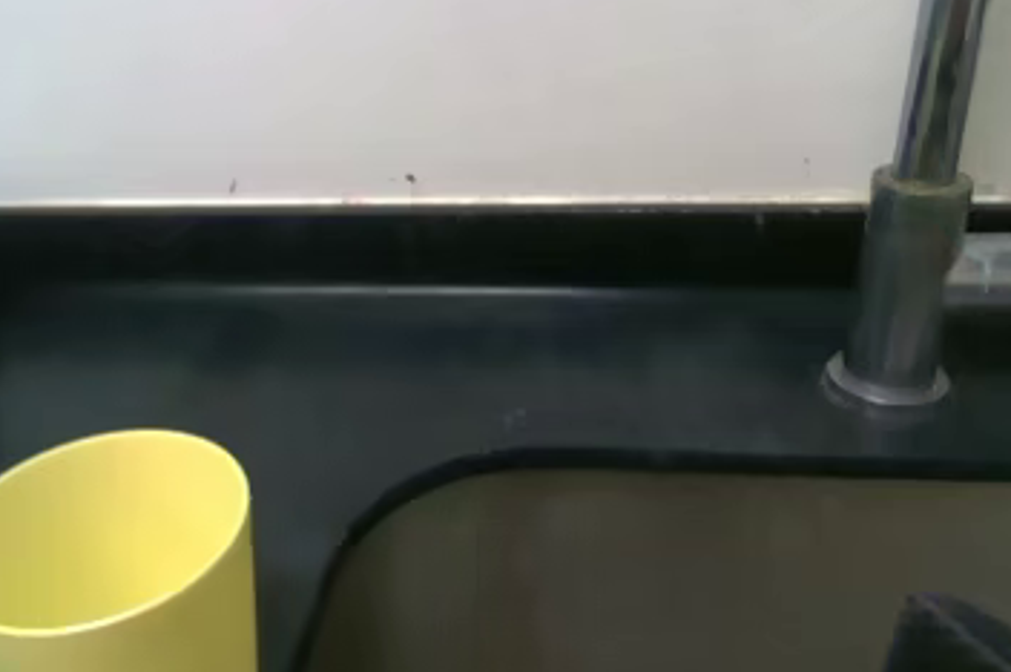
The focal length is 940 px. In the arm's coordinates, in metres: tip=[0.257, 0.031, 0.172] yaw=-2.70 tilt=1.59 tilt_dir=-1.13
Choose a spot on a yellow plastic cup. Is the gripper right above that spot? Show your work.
Yellow plastic cup: at (99, 538)
Where the gripper would land: below the picture
Gap right in the picture ~ -0.106 m
Gap up in the picture ~ 0.130 m
Picture right, in the arm's axes = (cos(yaw), sin(yaw)) = (cos(-2.70), sin(-2.70)) = (-0.904, -0.427)
Picture up, in the arm's axes = (-sin(yaw), cos(yaw)) = (0.427, -0.904)
Move = gap right * picture right + gap up * picture up = -0.106 * (-0.904, -0.427) + 0.130 * (0.427, -0.904) = (0.151, -0.072) m
Target = tip + move = (0.257, 0.031) + (0.151, -0.072) = (0.408, -0.041) m
Length of the move = sqrt(0.151**2 + (-0.072)**2) = 0.167 m
Lined up (within 0.02 m)? 0.167 >= 0.02, so no
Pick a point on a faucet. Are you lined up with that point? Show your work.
Faucet: at (929, 268)
Where the gripper would land: below the picture
Gap right in the picture ~ 0.175 m
Gap up in the picture ~ 0.250 m
Picture right, in the arm's axes = (cos(yaw), sin(yaw)) = (cos(-2.70), sin(-2.70)) = (-0.904, -0.427)
Picture up, in the arm's axes = (-sin(yaw), cos(yaw)) = (0.427, -0.904)
Move = gap right * picture right + gap up * picture up = 0.175 * (-0.904, -0.427) + 0.250 * (0.427, -0.904) = (-0.051, -0.301) m
Target = tip + move = (0.257, 0.031) + (-0.051, -0.301) = (0.206, -0.270) m
Length of the move = sqrt((-0.051)**2 + (-0.301)**2) = 0.305 m
Lined up (within 0.02 m)? 0.305 >= 0.02, so no
